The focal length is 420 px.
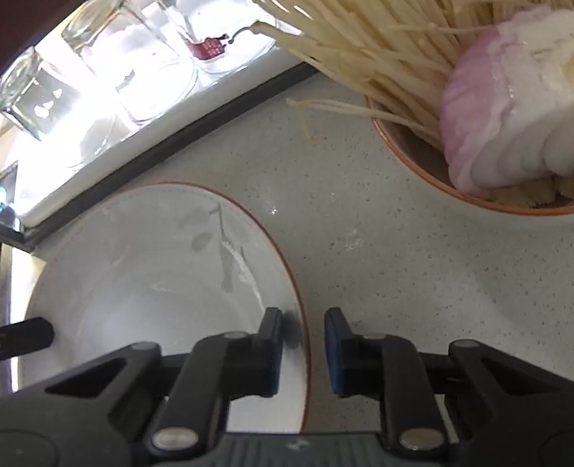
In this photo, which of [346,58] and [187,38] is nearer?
[346,58]

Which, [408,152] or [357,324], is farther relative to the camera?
[357,324]

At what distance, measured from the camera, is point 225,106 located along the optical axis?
9.78 inches

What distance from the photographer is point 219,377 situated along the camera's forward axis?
0.078 meters

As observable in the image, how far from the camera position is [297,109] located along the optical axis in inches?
9.35

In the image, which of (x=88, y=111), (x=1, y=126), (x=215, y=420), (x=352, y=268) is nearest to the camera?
(x=215, y=420)

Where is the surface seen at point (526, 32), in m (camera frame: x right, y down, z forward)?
(0.063, -0.052, 0.088)

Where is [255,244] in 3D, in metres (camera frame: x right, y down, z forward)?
(-0.013, 0.005, 0.170)

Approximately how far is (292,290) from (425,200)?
0.271 feet

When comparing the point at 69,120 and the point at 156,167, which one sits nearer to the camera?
the point at 156,167

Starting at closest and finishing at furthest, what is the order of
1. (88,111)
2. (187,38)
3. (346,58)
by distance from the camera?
(346,58), (187,38), (88,111)

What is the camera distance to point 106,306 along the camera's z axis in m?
0.219

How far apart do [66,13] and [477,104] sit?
0.257 metres

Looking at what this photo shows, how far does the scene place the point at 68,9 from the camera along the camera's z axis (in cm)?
21.9

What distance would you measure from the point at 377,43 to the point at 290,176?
0.108m

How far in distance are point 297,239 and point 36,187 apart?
0.752 ft

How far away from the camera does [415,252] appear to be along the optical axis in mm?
184

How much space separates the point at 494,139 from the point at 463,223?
0.092 m

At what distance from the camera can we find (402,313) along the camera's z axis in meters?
0.177

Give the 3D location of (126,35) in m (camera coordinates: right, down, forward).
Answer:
(-0.111, -0.133, 0.249)

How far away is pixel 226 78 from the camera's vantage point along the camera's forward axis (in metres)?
0.237

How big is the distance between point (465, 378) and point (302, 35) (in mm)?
119

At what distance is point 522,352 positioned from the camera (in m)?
0.150
